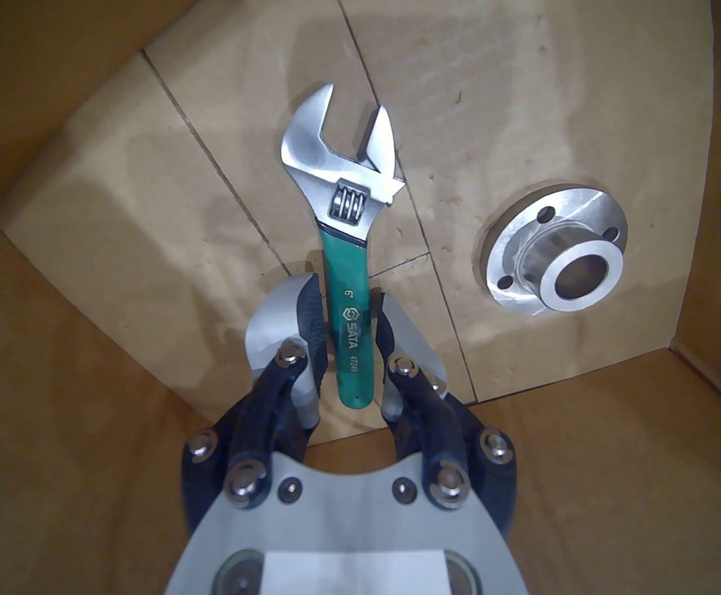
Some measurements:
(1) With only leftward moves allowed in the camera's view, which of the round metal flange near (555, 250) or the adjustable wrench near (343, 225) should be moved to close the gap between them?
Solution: The round metal flange.
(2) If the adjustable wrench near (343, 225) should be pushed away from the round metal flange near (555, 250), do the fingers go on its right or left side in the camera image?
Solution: Right.
